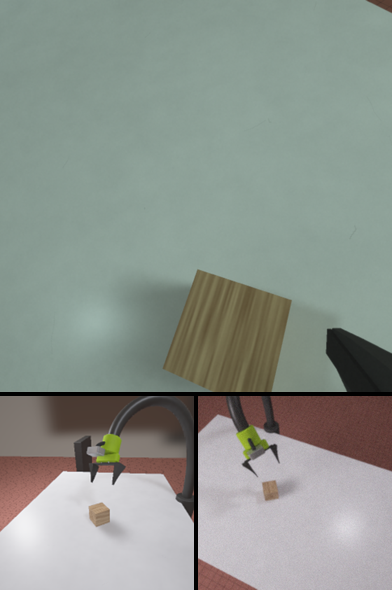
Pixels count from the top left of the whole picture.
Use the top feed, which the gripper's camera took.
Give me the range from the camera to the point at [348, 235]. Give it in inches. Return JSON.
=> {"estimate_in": 10.1}
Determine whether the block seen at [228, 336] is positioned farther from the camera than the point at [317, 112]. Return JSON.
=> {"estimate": false}
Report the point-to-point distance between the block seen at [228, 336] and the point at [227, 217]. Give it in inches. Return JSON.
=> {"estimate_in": 4.7}
